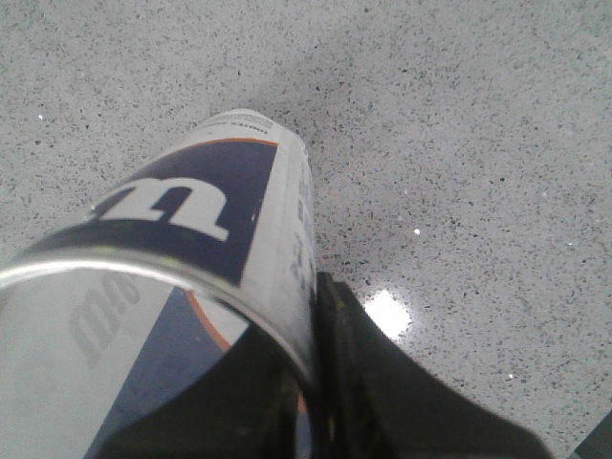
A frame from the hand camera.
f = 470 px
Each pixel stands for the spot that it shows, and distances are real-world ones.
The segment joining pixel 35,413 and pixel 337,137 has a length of 23.3 cm.
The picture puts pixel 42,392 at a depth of 11.6 cm.
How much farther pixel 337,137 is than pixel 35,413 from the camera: 19.5 cm.
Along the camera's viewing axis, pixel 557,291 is 29.8 cm out.
